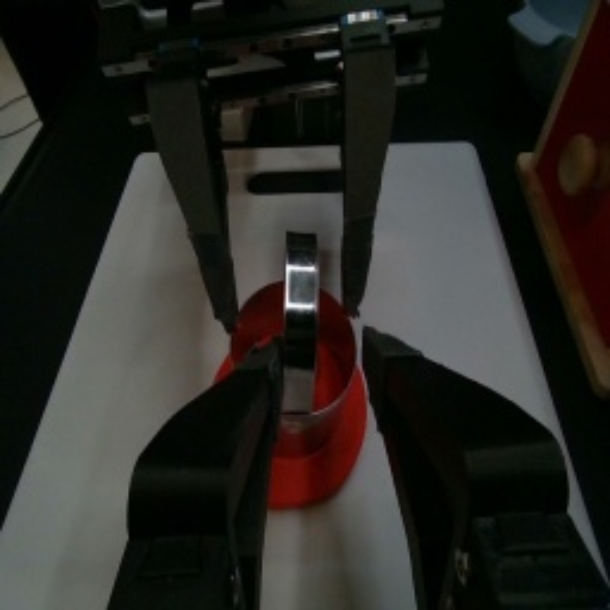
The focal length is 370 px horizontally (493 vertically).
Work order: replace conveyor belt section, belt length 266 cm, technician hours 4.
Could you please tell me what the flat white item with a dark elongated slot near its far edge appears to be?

A cutting board

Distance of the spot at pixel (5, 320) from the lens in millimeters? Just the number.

241

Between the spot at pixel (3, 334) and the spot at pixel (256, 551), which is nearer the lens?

spot at pixel (256, 551)

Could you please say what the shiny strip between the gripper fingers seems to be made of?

Shiny, silver-coloured metal

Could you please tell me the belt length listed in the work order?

The belt length listed is 266 cm.

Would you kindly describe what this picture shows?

Dark gripper fingers are positioned around a red, open-topped round object with a shiny metal strip across it, resting on a white board on a dark surface.

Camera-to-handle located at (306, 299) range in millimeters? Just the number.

146

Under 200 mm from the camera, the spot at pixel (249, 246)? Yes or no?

no

